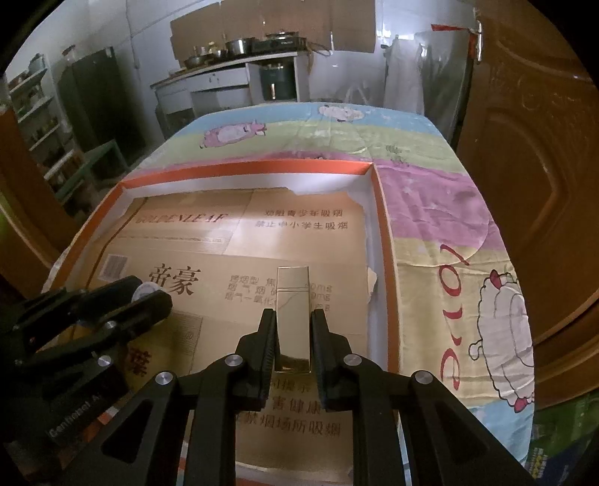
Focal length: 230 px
The pastel cartoon-sheep cloth @ 449,209 is fixed in place; which horizontal direction should the shiny gold rectangular box @ 293,314 be shifted to reach it?
A) left
B) right
B) right
Camera-relative depth: does the pastel cartoon-sheep cloth @ 449,209 move closer or farther to get to the shiny gold rectangular box @ 293,314?
A) farther
B) closer
B) closer
Is the width of the shiny gold rectangular box @ 293,314 over 3.5 cm?
A) Yes
B) No
B) No
Which 3D move takes the tray @ 381,232 to the shiny gold rectangular box @ 293,314, stated as camera left/right, up/down and forward/back distances?
A) 5.8 cm to the left, 4.4 cm down and 3.2 cm back
B) 5.8 cm to the right, 4.4 cm down and 3.2 cm back
C) 5.8 cm to the left, 4.4 cm up and 3.2 cm back
D) 5.8 cm to the right, 4.4 cm up and 3.2 cm back
A) 5.8 cm to the left, 4.4 cm down and 3.2 cm back
Image question: is the shiny gold rectangular box @ 293,314 up or down from the pastel cartoon-sheep cloth @ 449,209?
A) up
B) down
B) down
